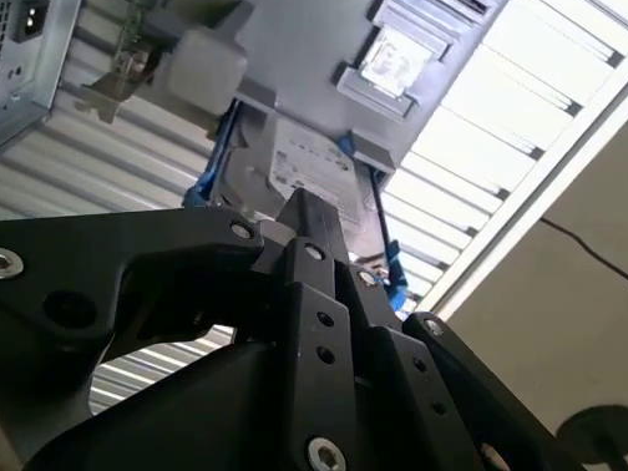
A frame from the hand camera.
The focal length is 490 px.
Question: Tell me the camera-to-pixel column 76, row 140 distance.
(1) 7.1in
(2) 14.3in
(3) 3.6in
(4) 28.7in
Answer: (2)

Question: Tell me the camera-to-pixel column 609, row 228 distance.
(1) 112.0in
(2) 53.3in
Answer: (2)

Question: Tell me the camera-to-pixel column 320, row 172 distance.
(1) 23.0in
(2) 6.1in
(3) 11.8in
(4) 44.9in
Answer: (3)

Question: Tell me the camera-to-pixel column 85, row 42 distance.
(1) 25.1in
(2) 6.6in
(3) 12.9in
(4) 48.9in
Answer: (3)

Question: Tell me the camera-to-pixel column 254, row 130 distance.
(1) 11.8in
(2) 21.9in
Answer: (1)

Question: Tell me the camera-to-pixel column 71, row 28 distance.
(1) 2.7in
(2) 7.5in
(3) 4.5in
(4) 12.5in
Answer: (4)

